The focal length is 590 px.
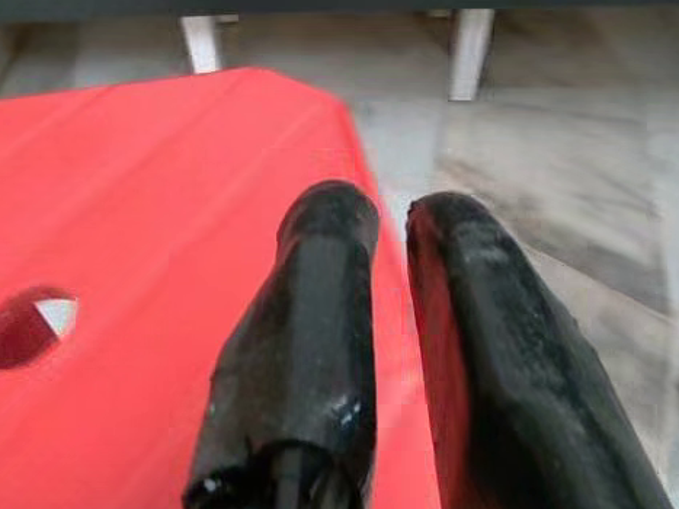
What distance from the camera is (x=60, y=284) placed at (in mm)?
204

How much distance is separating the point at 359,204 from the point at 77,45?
1.06m

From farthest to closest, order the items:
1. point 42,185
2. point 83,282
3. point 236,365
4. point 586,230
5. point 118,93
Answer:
1. point 586,230
2. point 118,93
3. point 42,185
4. point 83,282
5. point 236,365

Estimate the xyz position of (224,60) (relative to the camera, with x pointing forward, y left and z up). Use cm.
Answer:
(85.8, 17.2, 29.1)

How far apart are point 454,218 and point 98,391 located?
0.441 ft

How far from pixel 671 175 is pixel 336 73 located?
0.53 metres

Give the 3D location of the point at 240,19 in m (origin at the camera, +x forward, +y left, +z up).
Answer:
(1.012, 0.176, 0.417)

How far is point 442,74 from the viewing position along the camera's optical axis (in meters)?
0.93

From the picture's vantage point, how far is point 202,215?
0.740ft

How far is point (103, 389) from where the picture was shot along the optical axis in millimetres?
173

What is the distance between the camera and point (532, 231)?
751 mm

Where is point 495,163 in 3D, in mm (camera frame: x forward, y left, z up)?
(819, -221, 130)

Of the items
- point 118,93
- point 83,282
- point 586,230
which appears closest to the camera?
point 83,282

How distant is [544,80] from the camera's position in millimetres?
927

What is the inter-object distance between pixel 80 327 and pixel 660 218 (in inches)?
30.44

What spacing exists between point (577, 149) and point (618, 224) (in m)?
0.14

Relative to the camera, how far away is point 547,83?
922 millimetres

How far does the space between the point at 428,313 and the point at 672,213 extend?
82.3cm

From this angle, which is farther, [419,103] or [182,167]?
[419,103]

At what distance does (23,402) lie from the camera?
0.17 meters

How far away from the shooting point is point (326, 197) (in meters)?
0.08

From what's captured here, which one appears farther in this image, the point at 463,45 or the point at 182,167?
the point at 463,45

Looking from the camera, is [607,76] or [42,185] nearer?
[42,185]
